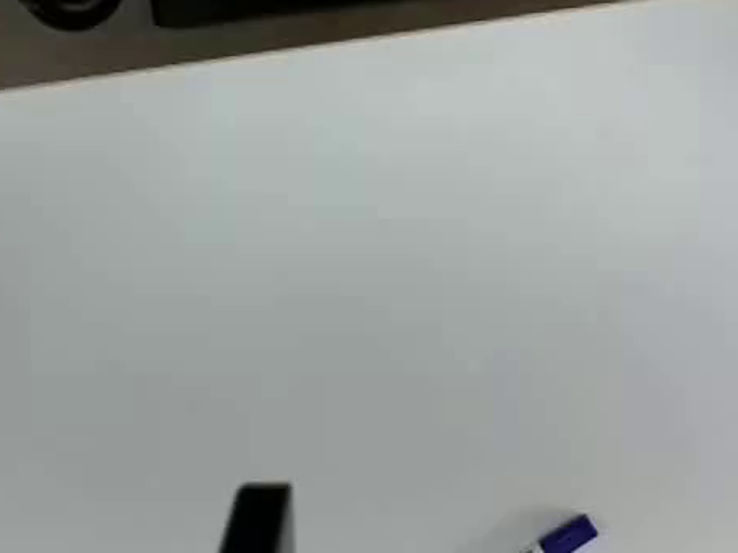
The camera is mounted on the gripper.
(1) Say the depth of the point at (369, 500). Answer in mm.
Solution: About 795 millimetres
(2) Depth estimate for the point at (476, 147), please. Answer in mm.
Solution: About 769 millimetres
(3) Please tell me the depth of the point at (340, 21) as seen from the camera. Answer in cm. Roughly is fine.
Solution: About 151 centimetres
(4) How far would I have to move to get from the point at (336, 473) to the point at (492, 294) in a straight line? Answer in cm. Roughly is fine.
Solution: About 16 centimetres
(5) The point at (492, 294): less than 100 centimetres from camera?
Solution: Yes
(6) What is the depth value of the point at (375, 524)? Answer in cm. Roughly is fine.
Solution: About 80 centimetres
